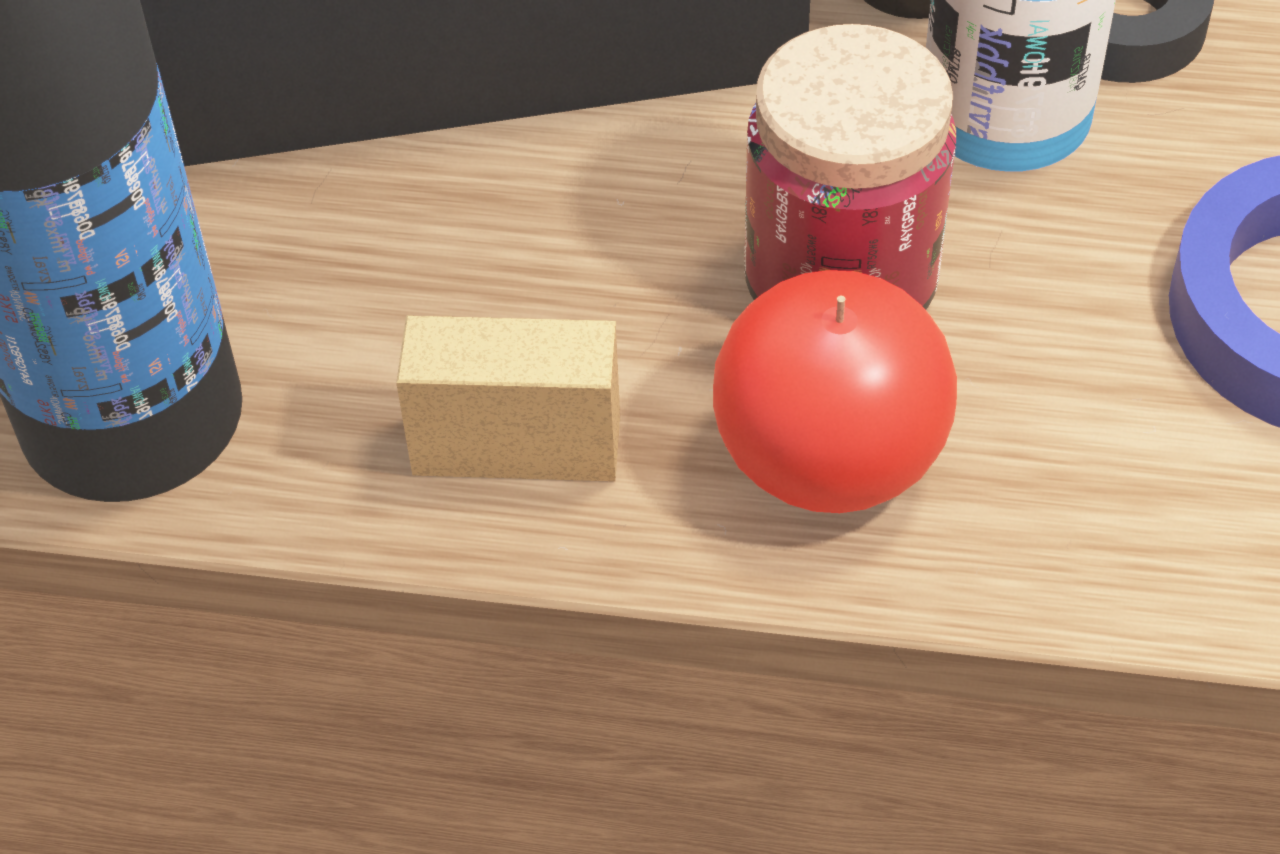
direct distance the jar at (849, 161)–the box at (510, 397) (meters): 0.129
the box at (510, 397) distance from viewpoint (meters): 0.725
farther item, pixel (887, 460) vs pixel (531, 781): pixel (531, 781)
